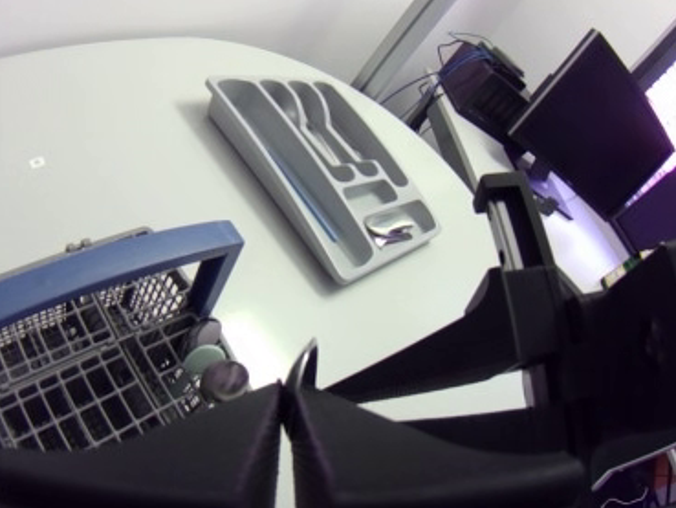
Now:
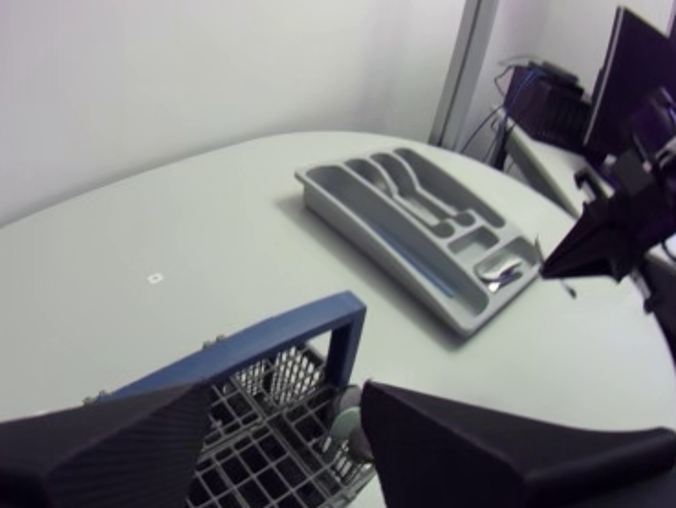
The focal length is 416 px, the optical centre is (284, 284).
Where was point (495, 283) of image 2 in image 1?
[382, 238]
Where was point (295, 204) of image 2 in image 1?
[198, 112]
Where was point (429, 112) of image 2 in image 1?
[362, 56]
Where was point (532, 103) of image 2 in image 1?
[468, 80]
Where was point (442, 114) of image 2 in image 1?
[374, 62]
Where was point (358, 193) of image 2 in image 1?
[265, 116]
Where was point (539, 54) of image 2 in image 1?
[493, 38]
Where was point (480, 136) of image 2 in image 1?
[405, 94]
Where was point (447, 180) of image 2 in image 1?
[360, 126]
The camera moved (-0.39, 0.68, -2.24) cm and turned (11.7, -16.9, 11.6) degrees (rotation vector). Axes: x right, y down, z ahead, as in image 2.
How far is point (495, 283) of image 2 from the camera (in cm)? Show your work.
Same point in image 1: (382, 238)
Lens distortion: too large to triangulate
Depth ≈ 56.0 cm
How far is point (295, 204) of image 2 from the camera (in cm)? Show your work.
Same point in image 1: (198, 112)
Lens distortion: too large to triangulate
Depth ≈ 67.0 cm
